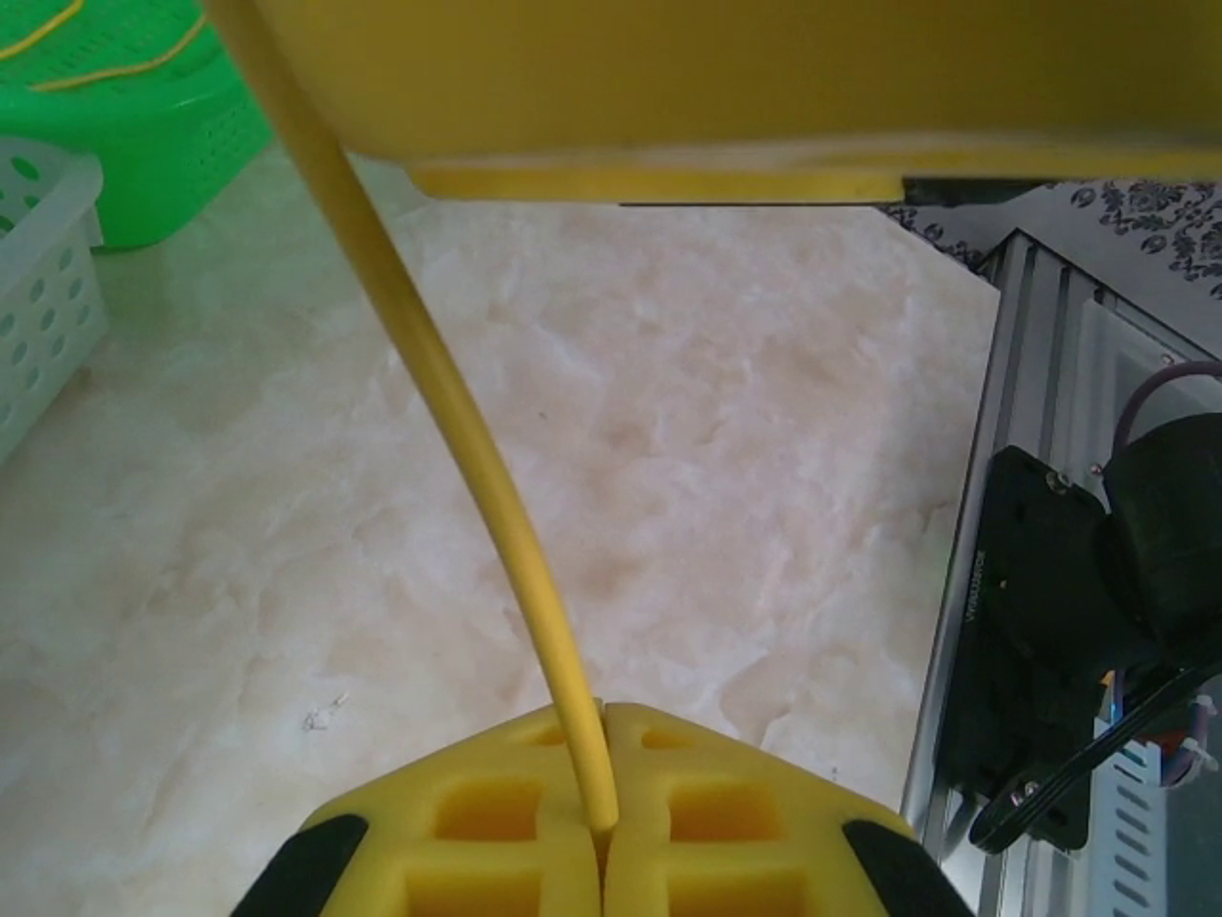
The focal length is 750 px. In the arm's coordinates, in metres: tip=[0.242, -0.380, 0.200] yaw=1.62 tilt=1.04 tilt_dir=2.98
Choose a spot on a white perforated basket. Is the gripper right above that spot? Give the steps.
White perforated basket: at (52, 316)
Spot straight below the gripper: (410, 850)
Offset right in the image: about -0.142 m
Offset up in the image: about 0.148 m
Image right, in the arm's axes = (cos(yaw), sin(yaw)) = (cos(1.62), sin(1.62)) = (-0.049, 0.999)
Image up, in the arm's axes = (-sin(yaw), cos(yaw)) = (-0.999, -0.049)
Move = offset right * image right + offset up * image up = -0.142 * (-0.049, 0.999) + 0.148 * (-0.999, -0.049) = (-0.141, -0.149) m
New position = tip + move = (0.242, -0.380) + (-0.141, -0.149) = (0.101, -0.529) m
Distance to move = sqrt((-0.141)^2 + (-0.149)^2) = 0.205 m
Lined up (within 0.02 m)? 0.205 >= 0.02, so no
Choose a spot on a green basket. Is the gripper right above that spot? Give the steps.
Green basket: at (176, 128)
Spot straight below the gripper: (410, 850)
Offset right in the image: about -0.112 m
Offset up in the image: about 0.193 m
Image right, in the arm's axes = (cos(yaw), sin(yaw)) = (cos(1.62), sin(1.62)) = (-0.049, 0.999)
Image up, in the arm's axes = (-sin(yaw), cos(yaw)) = (-0.999, -0.049)
Move = offset right * image right + offset up * image up = -0.112 * (-0.049, 0.999) + 0.193 * (-0.999, -0.049) = (-0.187, -0.121) m
New position = tip + move = (0.242, -0.380) + (-0.187, -0.121) = (0.055, -0.501) m
Distance to move = sqrt((-0.187)^2 + (-0.121)^2) = 0.223 m
Lined up (within 0.02 m)? 0.223 >= 0.02, so no
